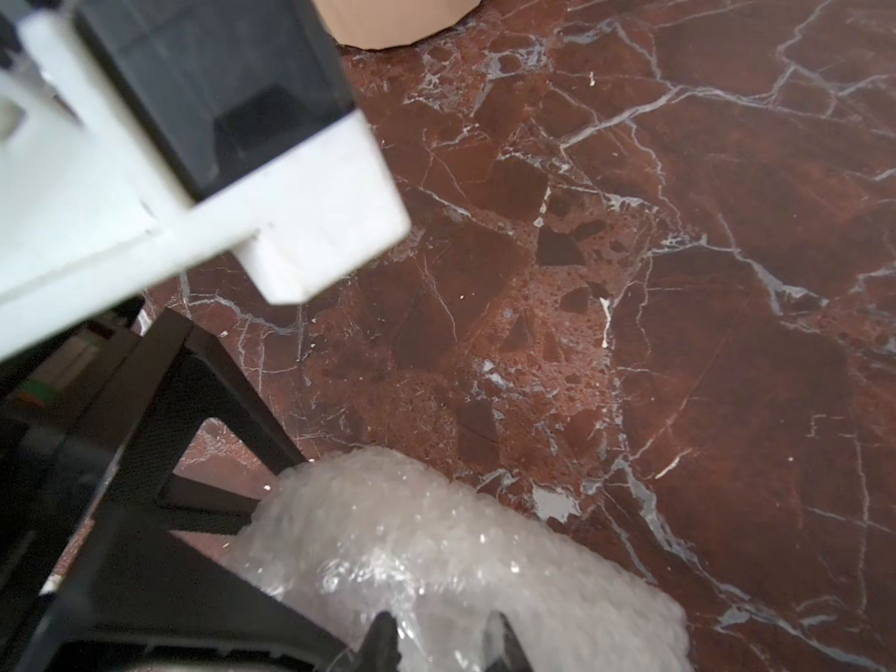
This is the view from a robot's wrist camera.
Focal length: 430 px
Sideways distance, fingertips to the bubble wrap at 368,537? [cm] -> left 2.0 cm
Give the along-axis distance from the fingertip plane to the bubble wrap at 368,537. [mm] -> ~26 mm
